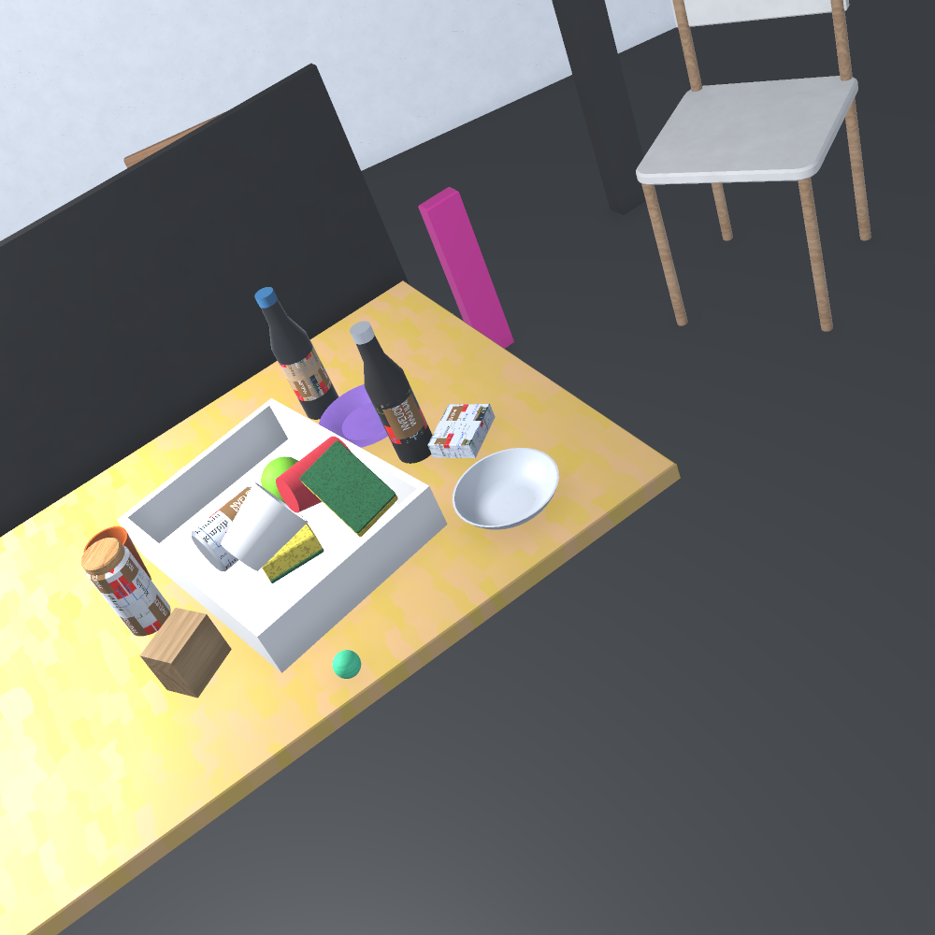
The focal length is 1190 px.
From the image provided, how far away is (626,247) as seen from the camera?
3471 millimetres

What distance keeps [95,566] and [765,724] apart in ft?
4.096

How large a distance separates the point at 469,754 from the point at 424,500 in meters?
0.917

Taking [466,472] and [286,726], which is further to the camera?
[466,472]

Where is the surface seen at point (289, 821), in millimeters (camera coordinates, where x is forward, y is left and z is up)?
(2358, 354, -703)

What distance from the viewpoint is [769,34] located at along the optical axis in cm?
416.7

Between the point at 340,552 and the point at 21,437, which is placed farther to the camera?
the point at 21,437

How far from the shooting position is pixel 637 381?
3010 millimetres

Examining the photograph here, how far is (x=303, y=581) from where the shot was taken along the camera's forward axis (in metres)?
1.633

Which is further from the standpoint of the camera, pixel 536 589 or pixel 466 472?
pixel 536 589

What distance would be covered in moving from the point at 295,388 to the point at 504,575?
540mm

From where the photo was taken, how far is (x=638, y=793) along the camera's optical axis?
7.070 feet

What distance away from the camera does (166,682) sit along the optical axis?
1545 mm

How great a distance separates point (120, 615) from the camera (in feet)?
5.346

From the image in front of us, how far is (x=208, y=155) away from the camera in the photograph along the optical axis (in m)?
1.862

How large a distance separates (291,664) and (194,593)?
0.204m

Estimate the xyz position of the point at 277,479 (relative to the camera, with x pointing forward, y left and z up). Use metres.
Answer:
(1.638, 0.263, -0.016)
